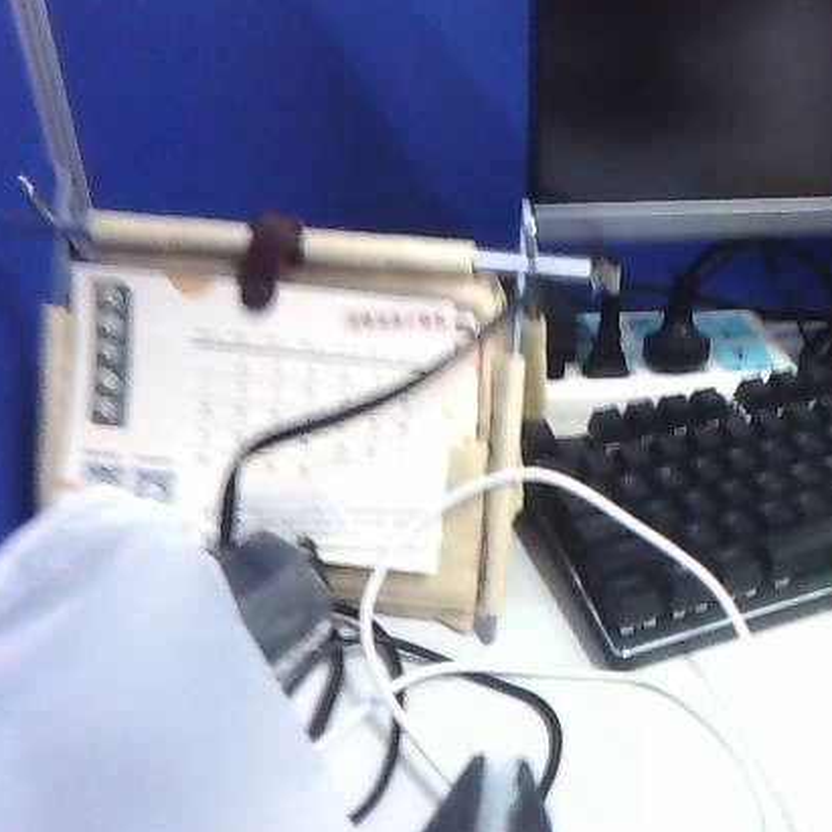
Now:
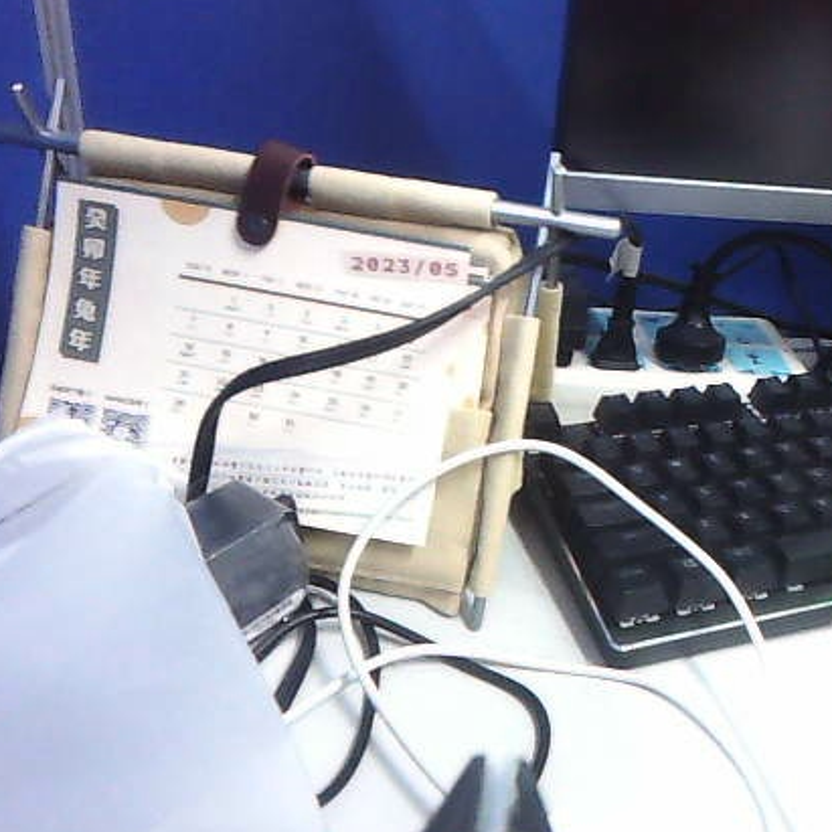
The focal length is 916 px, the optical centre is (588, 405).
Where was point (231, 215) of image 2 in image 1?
[233, 281]
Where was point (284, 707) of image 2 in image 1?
[316, 735]
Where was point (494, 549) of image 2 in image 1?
[501, 570]
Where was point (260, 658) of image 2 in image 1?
[291, 691]
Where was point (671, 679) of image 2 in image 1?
[670, 676]
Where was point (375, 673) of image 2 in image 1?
[400, 693]
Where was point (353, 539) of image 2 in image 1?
[370, 572]
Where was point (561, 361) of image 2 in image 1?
[554, 375]
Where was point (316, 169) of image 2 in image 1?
[309, 234]
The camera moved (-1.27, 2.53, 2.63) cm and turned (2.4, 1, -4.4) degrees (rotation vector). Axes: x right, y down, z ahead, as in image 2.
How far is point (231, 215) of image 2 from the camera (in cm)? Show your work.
Match in image 1: (233, 281)
Lens distortion: small
Corrected for the turn = (233, 281) rotated by (-2.4, -1, 4.4) degrees = (226, 292)
Shift in y = 292 - 215 = 77 px
Pixels from centre = 292 - 405 = -113 px
Depth = (focal length * move down - pixels from centre * move ahead) / shift = (916 * 2.53 - (-113) * 2.63) / 77 = (2317.48 - (-297.19)) / 77 = 2614.67 / 77 = 34.0 cm
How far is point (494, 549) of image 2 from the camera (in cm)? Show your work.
Match in image 1: (501, 570)
Lens distortion: small
Corrected for the turn = (501, 570) rotated by (-2.4, -1, 4.4) degrees = (470, 602)
Shift in y = 602 - 549 = 53 px
Pixels from centre = 602 - 405 = 197 px
Depth = (focal length * move down - pixels from centre * move ahead) / shift = (916 * 2.53 - 197 * 2.63) / 53 = (2317.48 - 518.11) / 53 = 1799.37 / 53 = 34.0 cm
